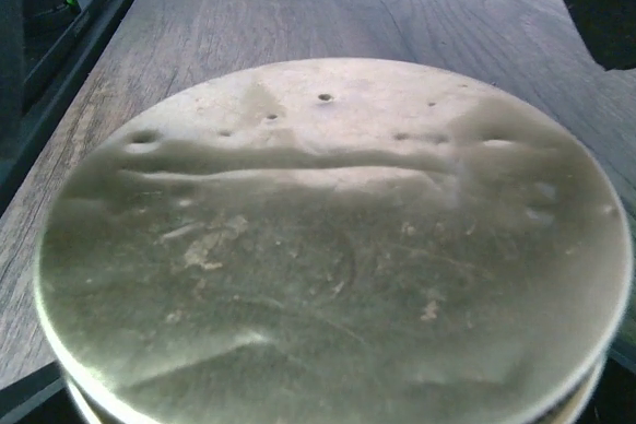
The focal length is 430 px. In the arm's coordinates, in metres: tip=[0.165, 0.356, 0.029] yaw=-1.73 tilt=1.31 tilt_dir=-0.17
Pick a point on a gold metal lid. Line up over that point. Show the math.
Gold metal lid: pixel (319, 257)
Where the gripper would land: (354, 346)
Gap right in the image: about -0.006 m
Gap up in the image: about -0.015 m (measured parallel to the ground, though from here the point appears above the landing spot)
Image right, in the arm's axes = (cos(yaw), sin(yaw)) = (cos(-1.73), sin(-1.73)) = (-0.159, -0.987)
Image up, in the arm's axes = (-sin(yaw), cos(yaw)) = (0.987, -0.159)
Move = gap right * image right + gap up * image up = -0.006 * (-0.159, -0.987) + (-0.015) * (0.987, -0.159) = (-0.014, 0.008) m
New position = tip + move = (0.165, 0.356) + (-0.014, 0.008) = (0.151, 0.364) m
Length of the move = sqrt((-0.014)^2 + 0.008^2) = 0.016 m
Lined up already (within 0.02 m)? 0.016 < 0.02, so yes
